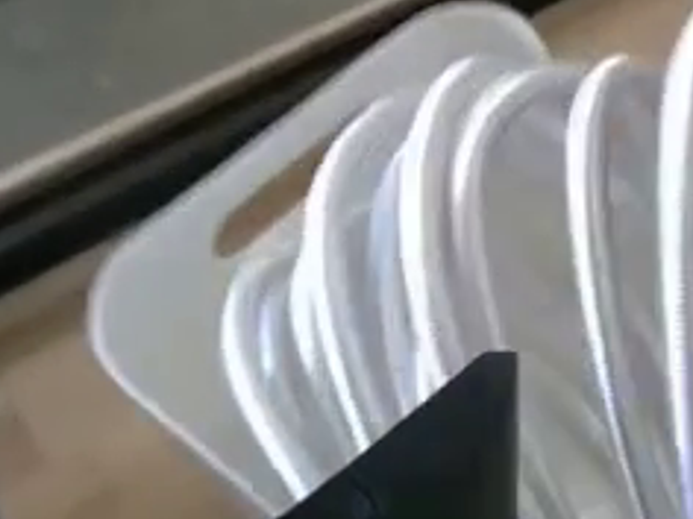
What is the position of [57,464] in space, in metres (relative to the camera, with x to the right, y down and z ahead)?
(-0.075, 0.054, 0.274)

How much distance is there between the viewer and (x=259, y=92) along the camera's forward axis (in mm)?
335

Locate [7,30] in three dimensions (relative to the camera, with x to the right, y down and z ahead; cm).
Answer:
(-53.7, -37.3, 166.8)

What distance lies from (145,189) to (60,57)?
4.620 ft

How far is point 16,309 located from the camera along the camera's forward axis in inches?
11.79

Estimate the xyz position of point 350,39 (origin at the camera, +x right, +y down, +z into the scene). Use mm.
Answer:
(2, -79, 346)

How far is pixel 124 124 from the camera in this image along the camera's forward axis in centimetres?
32.5

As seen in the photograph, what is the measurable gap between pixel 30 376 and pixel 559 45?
0.715 feet

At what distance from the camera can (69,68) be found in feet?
5.327

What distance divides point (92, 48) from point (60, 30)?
0.218 feet

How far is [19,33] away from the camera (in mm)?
1664

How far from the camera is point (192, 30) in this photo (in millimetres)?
1673

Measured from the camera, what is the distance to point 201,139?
1.058 feet

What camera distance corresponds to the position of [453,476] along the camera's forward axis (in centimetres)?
7.6

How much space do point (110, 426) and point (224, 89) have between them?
118 millimetres

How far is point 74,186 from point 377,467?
25.6 cm

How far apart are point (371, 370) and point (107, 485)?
0.130 meters

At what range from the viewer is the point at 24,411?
0.283 metres
